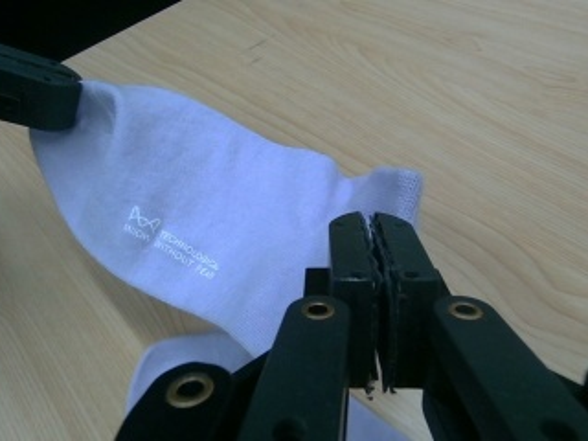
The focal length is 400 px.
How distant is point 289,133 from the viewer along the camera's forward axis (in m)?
0.283

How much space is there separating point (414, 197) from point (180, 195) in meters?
0.097

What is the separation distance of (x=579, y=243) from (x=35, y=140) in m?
0.261

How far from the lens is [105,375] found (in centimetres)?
19.9

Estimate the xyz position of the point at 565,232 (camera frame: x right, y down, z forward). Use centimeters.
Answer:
(14.2, 0.6, 19.5)

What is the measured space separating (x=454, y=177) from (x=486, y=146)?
3.4 cm

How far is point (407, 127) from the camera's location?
26.5cm

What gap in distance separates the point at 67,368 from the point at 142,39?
32.7 cm

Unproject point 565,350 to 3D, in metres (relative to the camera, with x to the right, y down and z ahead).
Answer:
(0.118, 0.056, 0.162)

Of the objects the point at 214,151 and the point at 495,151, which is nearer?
the point at 214,151

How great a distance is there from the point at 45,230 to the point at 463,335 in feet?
0.907

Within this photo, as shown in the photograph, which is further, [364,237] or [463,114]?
[463,114]

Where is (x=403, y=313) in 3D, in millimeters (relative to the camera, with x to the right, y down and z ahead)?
(21, 18, 74)

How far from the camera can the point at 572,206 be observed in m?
0.203

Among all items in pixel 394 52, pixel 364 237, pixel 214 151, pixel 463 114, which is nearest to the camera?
pixel 364 237

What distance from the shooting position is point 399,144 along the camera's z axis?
256 mm

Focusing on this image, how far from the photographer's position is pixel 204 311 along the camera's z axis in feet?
0.518

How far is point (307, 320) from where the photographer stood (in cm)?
6.8

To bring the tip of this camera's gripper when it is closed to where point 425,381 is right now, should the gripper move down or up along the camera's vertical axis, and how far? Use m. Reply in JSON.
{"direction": "down", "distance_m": 0.024}

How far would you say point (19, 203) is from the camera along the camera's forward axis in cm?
28.9

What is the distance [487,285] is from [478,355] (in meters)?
0.146

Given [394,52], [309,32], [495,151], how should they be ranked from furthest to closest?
[309,32] → [394,52] → [495,151]

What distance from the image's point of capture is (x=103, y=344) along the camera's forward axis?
210 mm

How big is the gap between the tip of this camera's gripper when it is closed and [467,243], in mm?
117

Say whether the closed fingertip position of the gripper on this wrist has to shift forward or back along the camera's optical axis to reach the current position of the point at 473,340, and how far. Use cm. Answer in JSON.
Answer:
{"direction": "back", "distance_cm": 5.1}

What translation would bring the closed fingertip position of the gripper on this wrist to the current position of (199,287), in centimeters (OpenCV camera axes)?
(-5.7, 2.0, 5.3)
